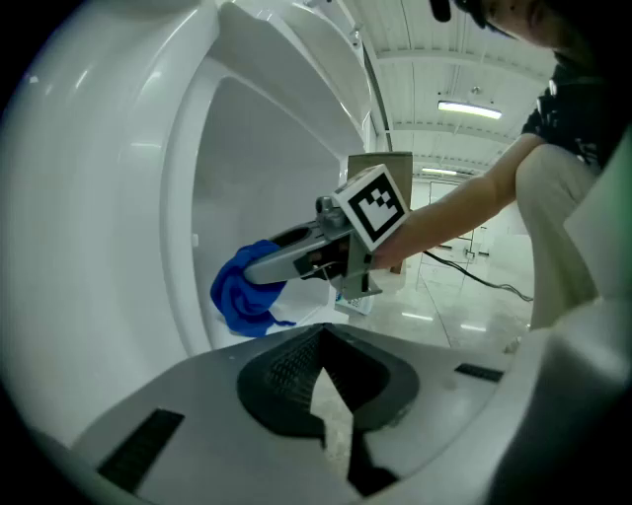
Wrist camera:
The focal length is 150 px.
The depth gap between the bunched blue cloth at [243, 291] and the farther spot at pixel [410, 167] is 544 mm.
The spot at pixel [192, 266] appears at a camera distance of 82 mm.
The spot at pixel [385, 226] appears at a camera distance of 139 mm.
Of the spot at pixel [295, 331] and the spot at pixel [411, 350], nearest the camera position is the spot at pixel [411, 350].
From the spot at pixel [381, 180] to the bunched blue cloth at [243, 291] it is 185 mm.
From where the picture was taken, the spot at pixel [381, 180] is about 127 mm away.
